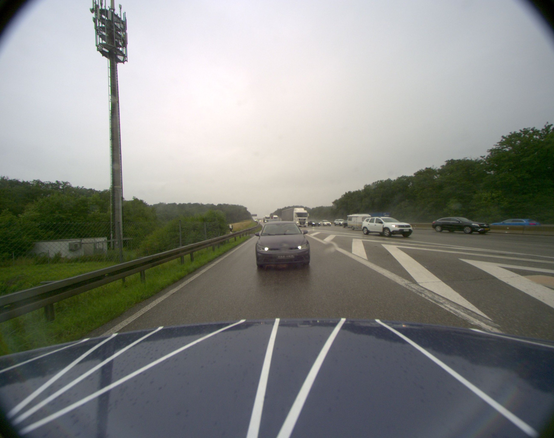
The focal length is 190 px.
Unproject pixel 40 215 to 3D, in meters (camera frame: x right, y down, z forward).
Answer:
(-38.28, -0.89, 31.35)

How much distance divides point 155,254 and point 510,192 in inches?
3201

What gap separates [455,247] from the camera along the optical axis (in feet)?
31.7

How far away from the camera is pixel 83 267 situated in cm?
2222

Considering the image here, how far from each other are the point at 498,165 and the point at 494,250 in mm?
70417

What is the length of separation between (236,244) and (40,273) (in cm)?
2259

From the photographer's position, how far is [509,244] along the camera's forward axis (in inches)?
443

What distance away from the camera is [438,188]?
229ft

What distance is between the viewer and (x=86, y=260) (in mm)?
25039

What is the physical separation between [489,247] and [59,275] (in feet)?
110

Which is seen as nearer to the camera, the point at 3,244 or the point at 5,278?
the point at 5,278

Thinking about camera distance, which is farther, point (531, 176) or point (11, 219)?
point (531, 176)

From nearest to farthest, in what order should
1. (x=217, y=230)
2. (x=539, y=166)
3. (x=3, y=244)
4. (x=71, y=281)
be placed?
(x=217, y=230) → (x=71, y=281) → (x=3, y=244) → (x=539, y=166)

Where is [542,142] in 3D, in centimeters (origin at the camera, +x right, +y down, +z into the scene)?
(6123, -1817, 4512)

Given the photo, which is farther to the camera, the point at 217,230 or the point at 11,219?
the point at 11,219

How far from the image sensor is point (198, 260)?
27.2ft

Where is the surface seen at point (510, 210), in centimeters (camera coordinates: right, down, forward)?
(6741, -318, 5644)

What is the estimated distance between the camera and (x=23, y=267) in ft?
70.1

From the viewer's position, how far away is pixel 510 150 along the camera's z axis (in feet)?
165

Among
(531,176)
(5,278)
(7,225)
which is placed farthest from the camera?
(531,176)

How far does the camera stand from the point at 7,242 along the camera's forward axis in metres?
24.1

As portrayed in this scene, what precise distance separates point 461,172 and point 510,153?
15.3 metres

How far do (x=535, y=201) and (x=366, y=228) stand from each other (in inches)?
2460
